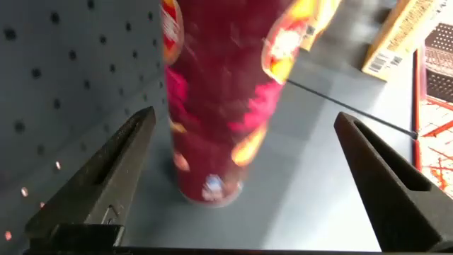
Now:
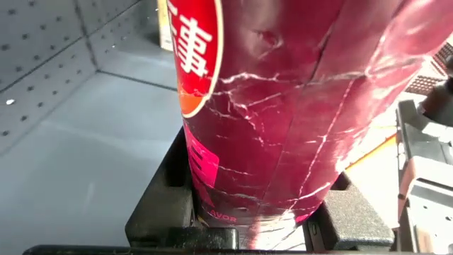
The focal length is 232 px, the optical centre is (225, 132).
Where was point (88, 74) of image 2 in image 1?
hidden
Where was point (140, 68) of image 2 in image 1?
hidden
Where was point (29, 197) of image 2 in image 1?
hidden
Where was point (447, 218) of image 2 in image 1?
out of view
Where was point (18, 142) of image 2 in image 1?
hidden
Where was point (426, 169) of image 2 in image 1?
out of view
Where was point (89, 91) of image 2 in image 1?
hidden
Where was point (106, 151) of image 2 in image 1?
hidden
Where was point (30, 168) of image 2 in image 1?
hidden
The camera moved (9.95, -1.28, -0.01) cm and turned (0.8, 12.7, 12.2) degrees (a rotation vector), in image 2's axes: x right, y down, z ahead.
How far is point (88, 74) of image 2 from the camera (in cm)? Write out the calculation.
Same point in image 1: hidden, so can't triangulate
Depth ~ 30.5 cm
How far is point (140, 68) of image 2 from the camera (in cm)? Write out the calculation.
Same point in image 1: hidden, so can't triangulate
Depth ~ 34.1 cm
